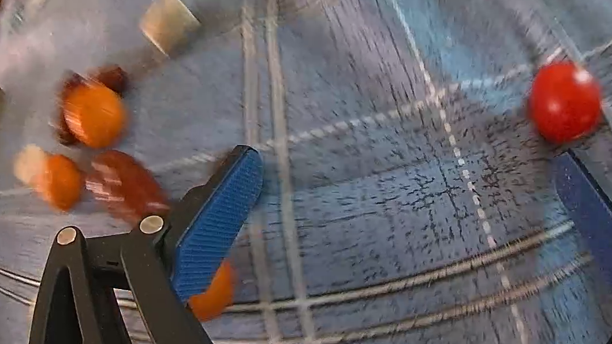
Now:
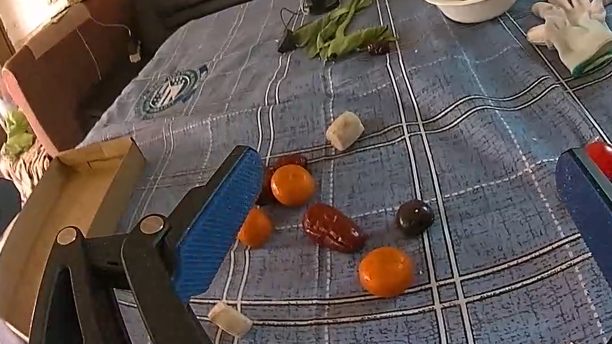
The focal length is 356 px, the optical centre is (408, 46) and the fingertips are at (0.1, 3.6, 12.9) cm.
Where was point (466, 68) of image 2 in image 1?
out of view
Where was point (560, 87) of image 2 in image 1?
out of view
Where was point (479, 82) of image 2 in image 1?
out of view
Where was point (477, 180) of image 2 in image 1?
[344, 113]
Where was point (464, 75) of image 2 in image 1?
out of view
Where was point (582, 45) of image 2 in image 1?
out of view
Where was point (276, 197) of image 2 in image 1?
[75, 132]
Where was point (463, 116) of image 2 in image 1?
out of view
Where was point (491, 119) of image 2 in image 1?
[375, 2]
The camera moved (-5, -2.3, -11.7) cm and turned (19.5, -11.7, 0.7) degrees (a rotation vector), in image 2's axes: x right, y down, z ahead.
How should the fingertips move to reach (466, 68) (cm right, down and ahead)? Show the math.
Match in image 1: out of view, so can't triangulate
Estimated depth: about 36.1 cm
Right of the camera = (x - centre x) * depth / focal length = (466 - 408) * 36.1 / 356 = 5.9 cm
Down from the camera = (y - centre y) * depth / focal length = (68 - 46) * 36.1 / 356 = 2.2 cm
Offset = (right, down, depth) - fingertips = (5.9, 2.2, 36.1) - (0.1, 3.6, 12.9) = (5.8, -1.4, 23.2) cm
Between the fingers? no
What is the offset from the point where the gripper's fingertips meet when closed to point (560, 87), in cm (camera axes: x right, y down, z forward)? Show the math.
Match in image 1: out of view, so can't triangulate
Estimated depth: about 30.0 cm
Right of the camera: about 13.8 cm
Down from the camera: about 3.7 cm
Offset = (right, down, depth) - fingertips = (13.8, 3.7, 30.0) - (0.1, 3.6, 12.9) = (13.7, 0.1, 17.1) cm
Between the fingers? no
